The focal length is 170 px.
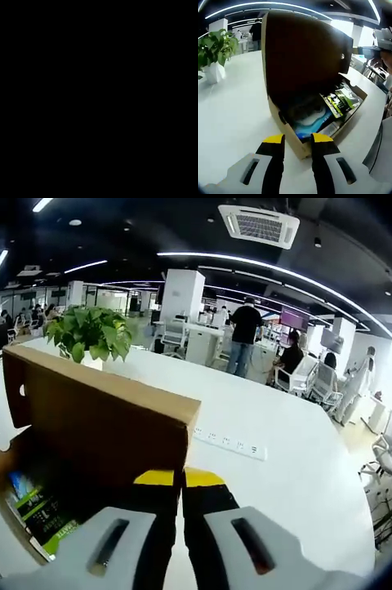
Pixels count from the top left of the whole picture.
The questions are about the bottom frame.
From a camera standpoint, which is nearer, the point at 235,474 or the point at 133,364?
the point at 235,474

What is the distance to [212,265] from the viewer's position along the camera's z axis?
4094mm

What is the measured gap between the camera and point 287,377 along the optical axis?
2.214m

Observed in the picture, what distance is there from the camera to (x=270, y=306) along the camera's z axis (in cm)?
517.5

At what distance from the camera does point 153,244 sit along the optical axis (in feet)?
9.684

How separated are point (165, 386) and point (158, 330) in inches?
129.75

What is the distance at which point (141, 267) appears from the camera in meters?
4.364

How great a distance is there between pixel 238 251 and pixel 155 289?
3.289 meters

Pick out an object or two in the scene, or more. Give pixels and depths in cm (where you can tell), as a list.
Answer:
- lid (100, 413)
- power strip (230, 441): 45.7 cm
- open box (2, 480)
- black-and-green packet (46, 513)
- plant (88, 333): 48.0 cm

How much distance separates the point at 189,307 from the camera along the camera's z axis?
480.2cm

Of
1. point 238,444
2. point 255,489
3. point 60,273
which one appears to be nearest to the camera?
point 255,489

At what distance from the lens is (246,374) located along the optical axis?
2962mm

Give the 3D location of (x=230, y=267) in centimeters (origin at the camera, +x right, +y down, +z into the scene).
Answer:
(111.1, -369.5, 401.9)

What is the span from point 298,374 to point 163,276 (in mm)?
5243

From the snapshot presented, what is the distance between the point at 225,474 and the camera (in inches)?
13.87

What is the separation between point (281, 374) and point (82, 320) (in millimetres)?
2513

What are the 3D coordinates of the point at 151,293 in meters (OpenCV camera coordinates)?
(-1.485, -3.557, 5.154)
